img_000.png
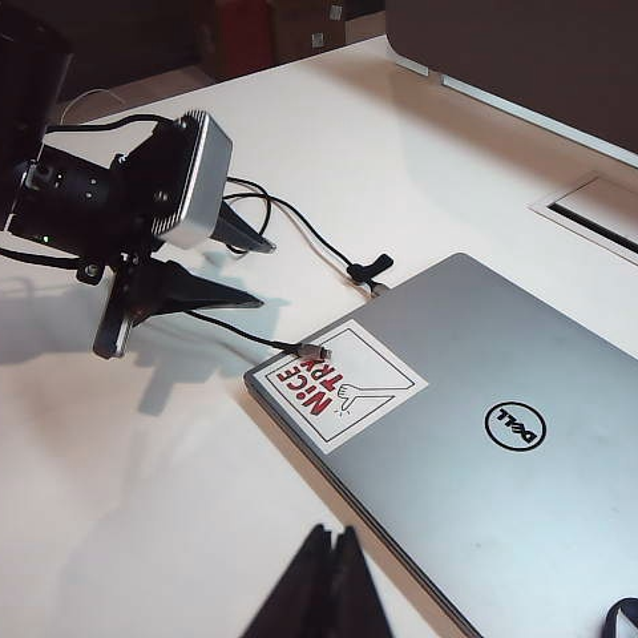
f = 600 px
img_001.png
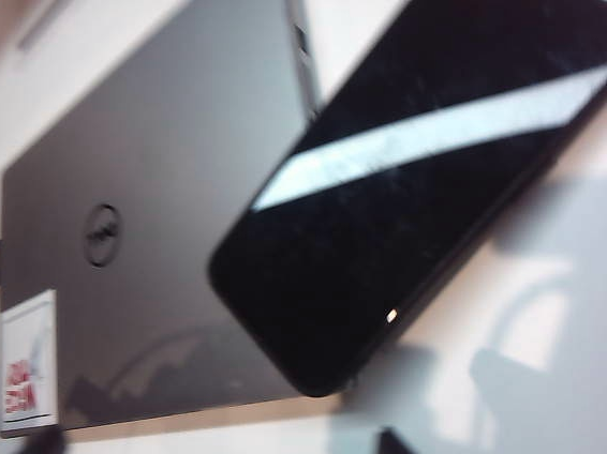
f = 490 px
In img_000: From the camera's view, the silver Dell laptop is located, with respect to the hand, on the right.
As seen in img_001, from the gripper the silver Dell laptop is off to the left.
